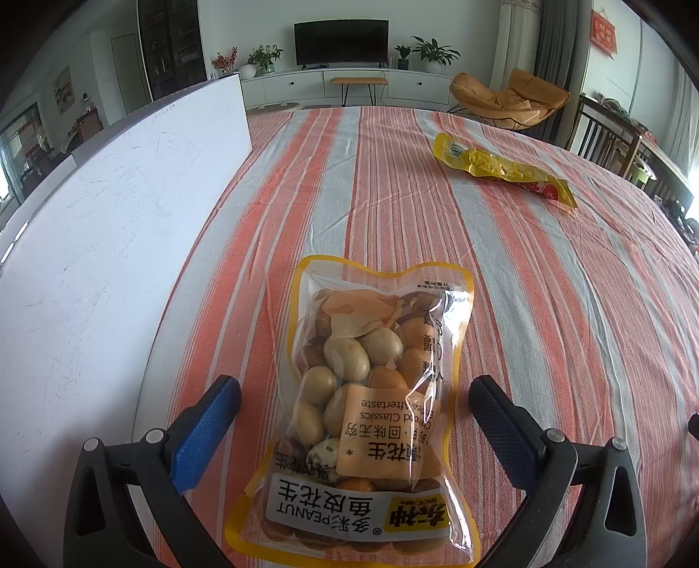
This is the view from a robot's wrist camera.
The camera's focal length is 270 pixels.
Question: Say the depth of the surface at (222, 140). Tell me briefly.
Answer: 19.1 cm, roughly.

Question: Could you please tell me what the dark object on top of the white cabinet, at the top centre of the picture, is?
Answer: It is a flat-screen television.

Question: Work out how far the long yellow snack packet at (503, 172) is from the camera's viewpoint. Tell me briefly.
Answer: About 20.7 cm.

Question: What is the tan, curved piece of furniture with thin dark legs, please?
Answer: A lounge chair.

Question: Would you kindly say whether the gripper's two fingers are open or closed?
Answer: Open.

